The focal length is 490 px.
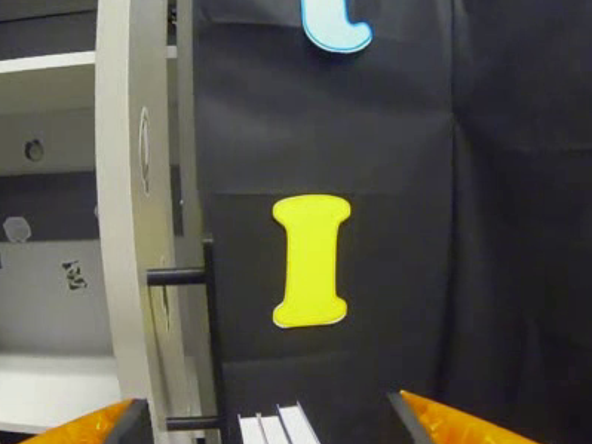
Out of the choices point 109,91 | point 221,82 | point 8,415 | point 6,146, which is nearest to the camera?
point 109,91

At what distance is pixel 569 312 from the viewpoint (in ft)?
2.367

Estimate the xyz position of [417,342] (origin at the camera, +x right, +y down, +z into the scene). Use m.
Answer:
(0.274, 0.306, 1.008)

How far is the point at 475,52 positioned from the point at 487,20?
8.9cm

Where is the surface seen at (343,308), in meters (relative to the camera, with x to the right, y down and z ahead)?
(0.098, 0.200, 0.953)

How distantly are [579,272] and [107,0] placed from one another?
80.5 cm

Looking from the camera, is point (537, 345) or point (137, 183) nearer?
point (137, 183)

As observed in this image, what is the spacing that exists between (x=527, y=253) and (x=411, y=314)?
299 mm

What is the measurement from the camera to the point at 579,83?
2.212 feet

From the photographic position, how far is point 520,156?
833 mm

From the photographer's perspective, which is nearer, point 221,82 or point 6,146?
point 6,146

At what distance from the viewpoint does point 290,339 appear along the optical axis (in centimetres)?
92.7

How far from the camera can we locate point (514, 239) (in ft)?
2.830

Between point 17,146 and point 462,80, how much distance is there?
0.913 metres

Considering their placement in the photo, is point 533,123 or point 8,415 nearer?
point 8,415

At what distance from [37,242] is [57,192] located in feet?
0.326

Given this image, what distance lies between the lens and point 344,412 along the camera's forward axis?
96.9 cm

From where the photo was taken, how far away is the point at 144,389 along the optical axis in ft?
0.629

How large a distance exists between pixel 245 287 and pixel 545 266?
0.565m

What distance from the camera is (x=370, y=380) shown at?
981 millimetres

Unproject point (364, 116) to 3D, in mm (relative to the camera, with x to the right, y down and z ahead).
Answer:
(143, -244, 946)

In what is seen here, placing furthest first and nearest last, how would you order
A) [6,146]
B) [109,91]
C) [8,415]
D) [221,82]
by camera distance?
1. [221,82]
2. [6,146]
3. [8,415]
4. [109,91]

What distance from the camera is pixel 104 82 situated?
17.8 cm
